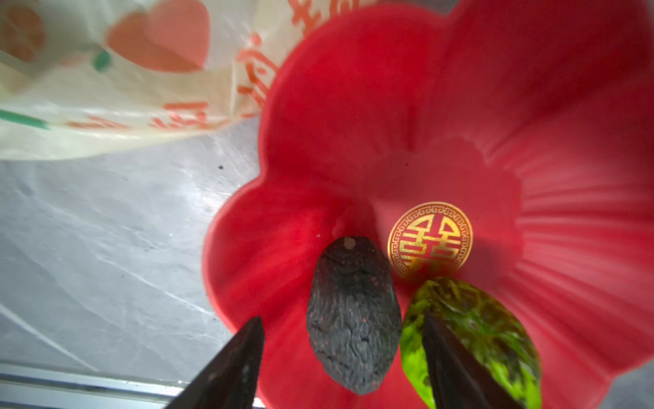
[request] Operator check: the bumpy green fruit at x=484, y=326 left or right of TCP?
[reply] right
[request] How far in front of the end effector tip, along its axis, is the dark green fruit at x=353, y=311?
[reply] 1.6 centimetres
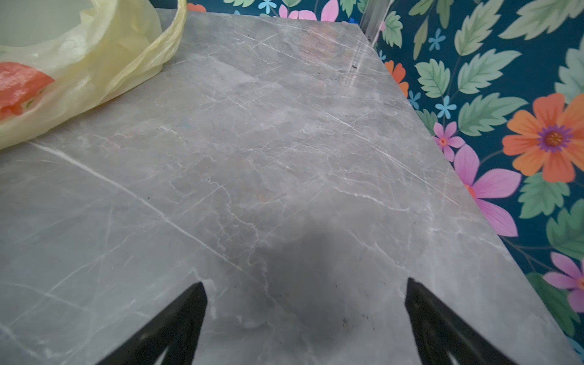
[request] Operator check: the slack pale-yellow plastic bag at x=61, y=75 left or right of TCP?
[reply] left
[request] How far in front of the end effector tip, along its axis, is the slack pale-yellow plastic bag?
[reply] 11.4 centimetres
